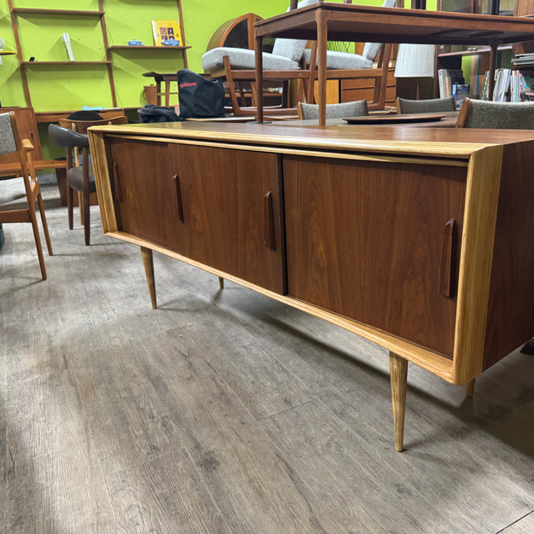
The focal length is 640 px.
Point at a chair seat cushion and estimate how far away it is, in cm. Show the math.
Location: (244, 60)
Opposite edges: (202, 57), (297, 63)
Size in the image = sqrt((297 - 202)**2 + (63 - 57)**2) = 95 px
Actual size ~ 61.5 cm
Depth = focal length * actual size / size in the image = 640 * 61.5 / 95 = 414.3 cm
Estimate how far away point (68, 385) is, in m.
1.806
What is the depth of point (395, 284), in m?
1.463
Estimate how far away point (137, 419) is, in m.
1.683
